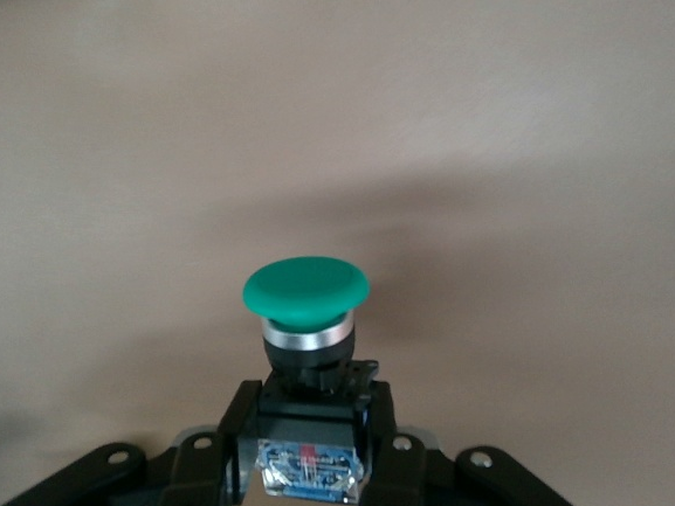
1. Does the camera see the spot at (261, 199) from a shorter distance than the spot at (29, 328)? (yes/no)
Yes
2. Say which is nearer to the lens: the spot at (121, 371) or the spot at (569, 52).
The spot at (569, 52)
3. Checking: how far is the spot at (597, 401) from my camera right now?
32.3cm
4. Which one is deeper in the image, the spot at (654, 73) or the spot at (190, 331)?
The spot at (190, 331)
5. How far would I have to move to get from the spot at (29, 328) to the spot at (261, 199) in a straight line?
25.8cm
